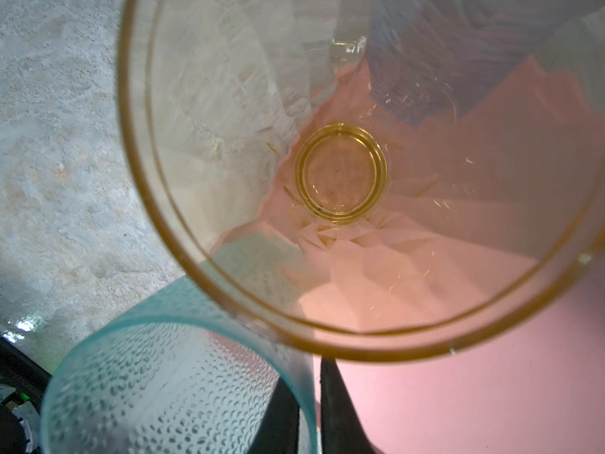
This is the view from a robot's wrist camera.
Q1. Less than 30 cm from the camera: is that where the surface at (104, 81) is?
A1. Yes

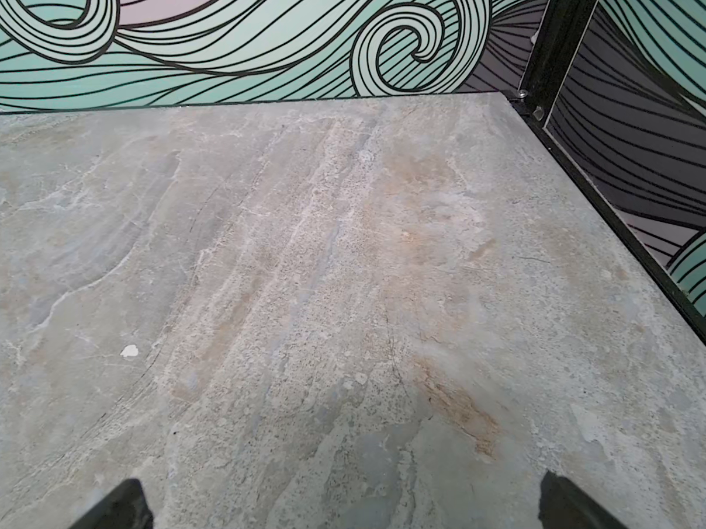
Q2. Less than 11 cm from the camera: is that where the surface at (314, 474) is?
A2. No

